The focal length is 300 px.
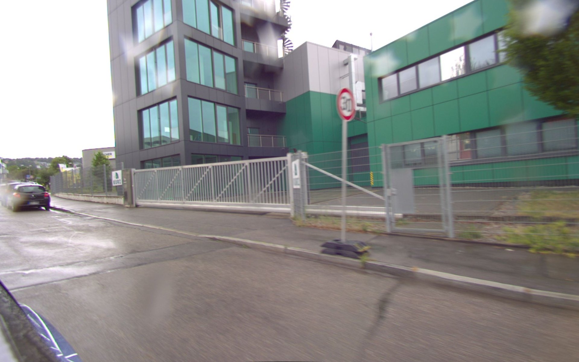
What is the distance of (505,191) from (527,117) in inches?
120

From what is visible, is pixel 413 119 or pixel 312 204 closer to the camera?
pixel 312 204

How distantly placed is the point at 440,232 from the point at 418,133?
10.8m

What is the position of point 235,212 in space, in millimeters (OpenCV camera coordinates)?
(-2012, 1275, 12265)

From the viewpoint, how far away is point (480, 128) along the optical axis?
13.5 metres

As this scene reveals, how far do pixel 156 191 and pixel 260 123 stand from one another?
14.9 m

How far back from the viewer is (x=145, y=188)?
54.7 ft

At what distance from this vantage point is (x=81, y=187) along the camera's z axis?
22.4 meters

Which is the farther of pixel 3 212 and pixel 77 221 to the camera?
pixel 3 212

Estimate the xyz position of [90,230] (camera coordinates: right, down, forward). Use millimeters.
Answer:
(-6492, 1645, 10032)

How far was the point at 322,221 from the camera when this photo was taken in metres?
8.73

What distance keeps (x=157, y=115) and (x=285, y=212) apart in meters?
16.6

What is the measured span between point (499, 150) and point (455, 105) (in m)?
2.82

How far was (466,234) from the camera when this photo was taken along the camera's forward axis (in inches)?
246

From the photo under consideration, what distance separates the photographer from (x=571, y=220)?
5.80 metres

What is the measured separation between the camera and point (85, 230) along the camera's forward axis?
10.0 meters

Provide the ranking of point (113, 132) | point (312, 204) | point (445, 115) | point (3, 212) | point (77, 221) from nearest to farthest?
point (312, 204) < point (77, 221) < point (445, 115) < point (3, 212) < point (113, 132)

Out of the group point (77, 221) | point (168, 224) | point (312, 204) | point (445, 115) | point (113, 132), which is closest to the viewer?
point (312, 204)

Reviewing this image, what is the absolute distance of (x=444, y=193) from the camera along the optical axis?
6295 millimetres

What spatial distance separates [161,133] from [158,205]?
8579mm

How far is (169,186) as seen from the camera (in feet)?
49.9

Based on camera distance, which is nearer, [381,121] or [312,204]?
[312,204]

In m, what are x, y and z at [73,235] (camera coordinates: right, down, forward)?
(-6.44, 1.63, 9.14)
